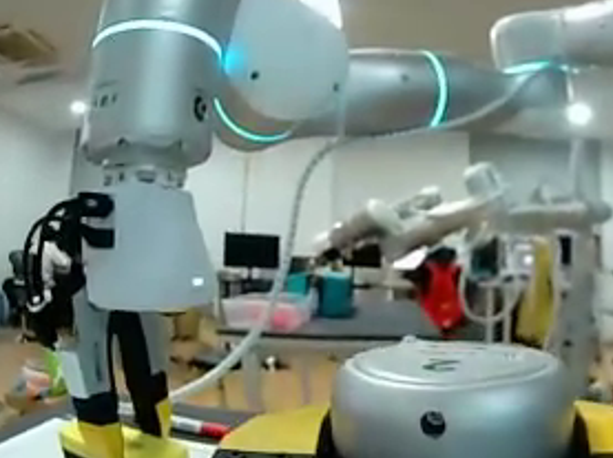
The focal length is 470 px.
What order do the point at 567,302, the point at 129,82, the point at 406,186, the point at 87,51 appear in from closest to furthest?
1. the point at 129,82
2. the point at 567,302
3. the point at 87,51
4. the point at 406,186

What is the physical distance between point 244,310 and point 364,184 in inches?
135.31

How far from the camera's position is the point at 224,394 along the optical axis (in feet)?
8.834

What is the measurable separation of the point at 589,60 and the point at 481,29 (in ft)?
9.644

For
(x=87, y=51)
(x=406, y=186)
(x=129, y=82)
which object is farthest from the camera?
(x=406, y=186)

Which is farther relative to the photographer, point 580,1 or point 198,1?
point 580,1

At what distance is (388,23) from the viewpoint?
122.24 inches

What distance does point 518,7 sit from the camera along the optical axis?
261.8 centimetres

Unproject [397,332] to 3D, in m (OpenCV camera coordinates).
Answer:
(0.278, 0.333, 1.452)

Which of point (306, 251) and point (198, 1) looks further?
point (306, 251)

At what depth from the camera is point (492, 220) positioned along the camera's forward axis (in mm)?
1357

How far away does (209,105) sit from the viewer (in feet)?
1.010

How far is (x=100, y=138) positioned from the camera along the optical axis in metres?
0.274

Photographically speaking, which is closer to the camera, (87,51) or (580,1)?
(580,1)

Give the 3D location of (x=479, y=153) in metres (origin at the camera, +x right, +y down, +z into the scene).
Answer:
(1.787, -0.795, 4.625)

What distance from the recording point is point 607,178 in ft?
14.075

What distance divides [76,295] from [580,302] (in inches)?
80.45

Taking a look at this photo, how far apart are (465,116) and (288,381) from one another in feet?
10.371

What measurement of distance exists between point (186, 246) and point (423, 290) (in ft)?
13.199

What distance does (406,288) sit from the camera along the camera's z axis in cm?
447.6

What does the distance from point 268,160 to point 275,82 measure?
4.626 metres

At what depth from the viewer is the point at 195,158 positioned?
0.314m

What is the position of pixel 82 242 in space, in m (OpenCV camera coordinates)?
(-0.146, 0.010, 0.276)
